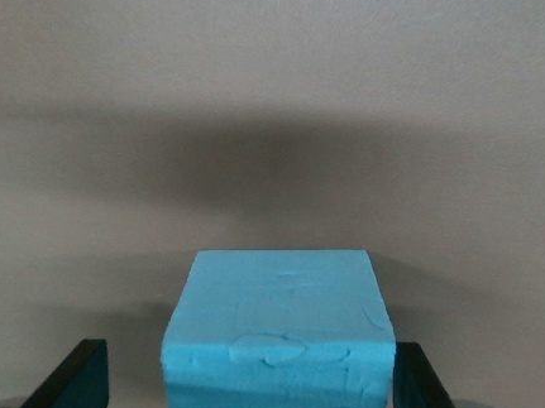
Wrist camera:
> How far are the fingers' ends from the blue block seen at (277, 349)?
Something like 4.7 cm.
